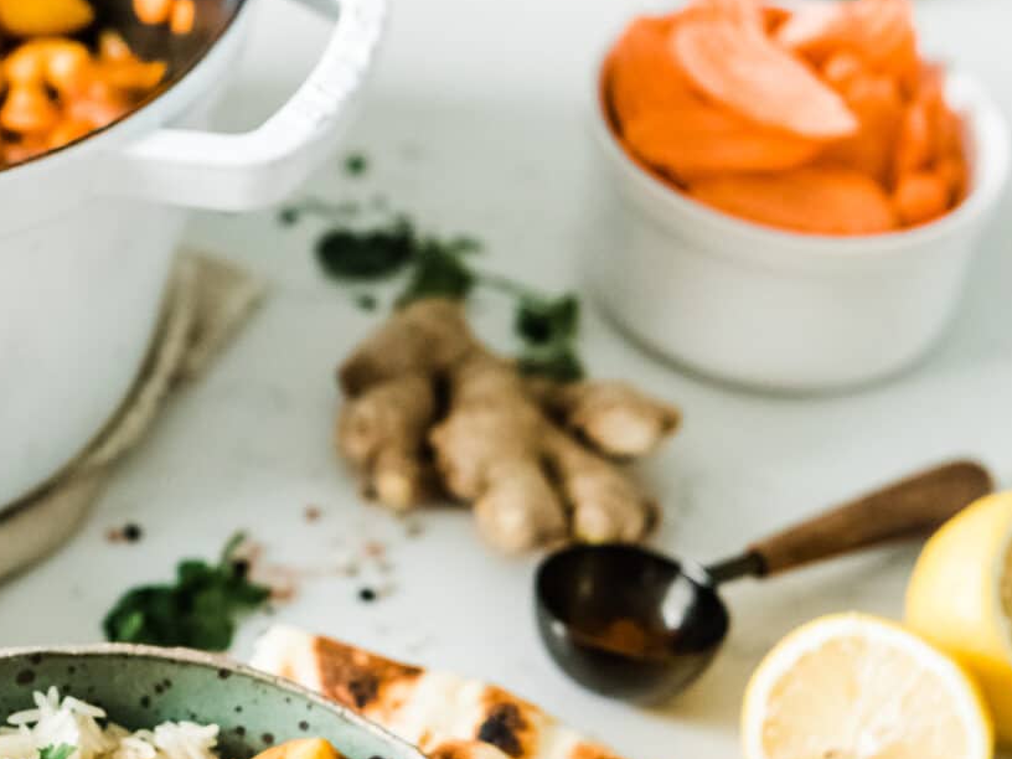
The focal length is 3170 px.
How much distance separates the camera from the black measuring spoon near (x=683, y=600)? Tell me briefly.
Roughly 84.8 centimeters.

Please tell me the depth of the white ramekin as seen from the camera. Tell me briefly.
That's 90.6 centimeters.

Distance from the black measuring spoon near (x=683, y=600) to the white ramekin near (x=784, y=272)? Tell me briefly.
I'd say 11.5 centimeters.

